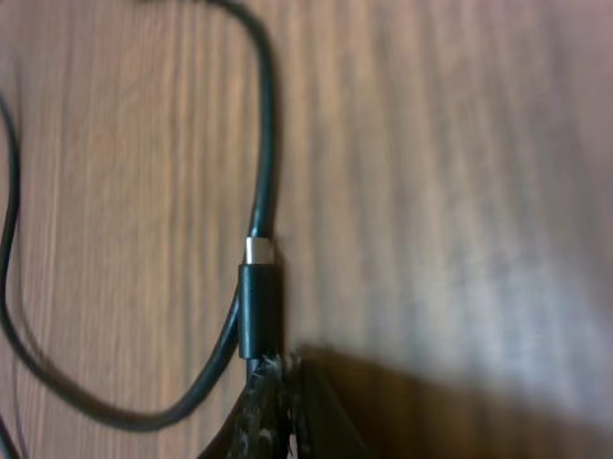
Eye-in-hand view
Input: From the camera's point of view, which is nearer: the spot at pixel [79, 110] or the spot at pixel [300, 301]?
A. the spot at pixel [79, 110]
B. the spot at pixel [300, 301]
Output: B
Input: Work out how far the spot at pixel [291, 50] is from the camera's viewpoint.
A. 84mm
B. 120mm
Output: B
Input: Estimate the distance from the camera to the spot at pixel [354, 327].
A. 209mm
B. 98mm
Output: B
